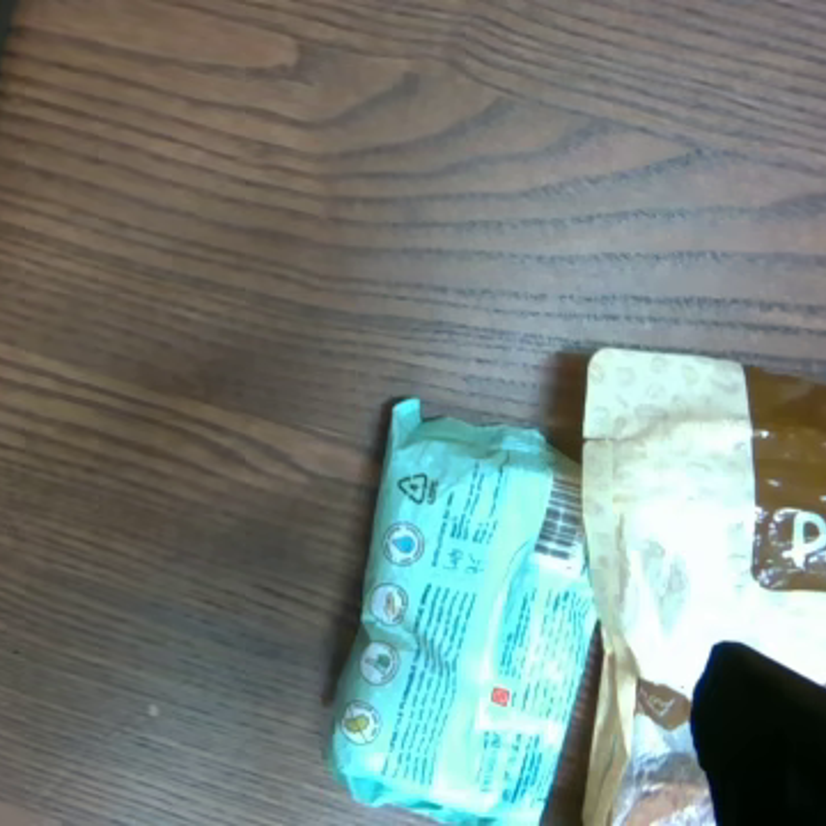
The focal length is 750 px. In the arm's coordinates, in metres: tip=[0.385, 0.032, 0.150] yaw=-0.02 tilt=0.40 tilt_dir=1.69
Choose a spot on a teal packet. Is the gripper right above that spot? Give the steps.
Teal packet: at (464, 673)
Where the gripper would land: (346, 488)
Gap right in the picture: about 0.037 m
Gap up in the picture: about -0.051 m
Picture right, in the arm's axes = (cos(yaw), sin(yaw)) = (cos(-0.02), sin(-0.02)) = (1.000, -0.020)
Picture up, in the arm's axes = (-sin(yaw), cos(yaw)) = (0.020, 1.000)
Move = gap right * picture right + gap up * picture up = 0.037 * (1.000, -0.020) + (-0.051) * (0.020, 1.000) = (0.036, -0.052) m
New position = tip + move = (0.385, 0.032) + (0.036, -0.052) = (0.421, -0.020) m
Distance to move = sqrt(0.036^2 + (-0.052)^2) = 0.063 m
Lined up (within 0.02 m)? 0.063 >= 0.02, so no
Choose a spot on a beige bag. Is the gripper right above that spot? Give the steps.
Beige bag: at (820, 517)
Where the gripper would land: (346, 488)
Gap right in the picture: about 0.128 m
Gap up in the picture: about 0.002 m
Picture right, in the arm's axes = (cos(yaw), sin(yaw)) = (cos(-0.02), sin(-0.02)) = (1.000, -0.020)
Picture up, in the arm's axes = (-sin(yaw), cos(yaw)) = (0.020, 1.000)
Move = gap right * picture right + gap up * picture up = 0.128 * (1.000, -0.020) + 0.002 * (0.020, 1.000) = (0.128, -0.001) m
New position = tip + move = (0.385, 0.032) + (0.128, -0.001) = (0.513, 0.031) m
Distance to move = sqrt(0.128^2 + (-0.001)^2) = 0.128 m
Lined up (within 0.02 m)? 0.128 >= 0.02, so no
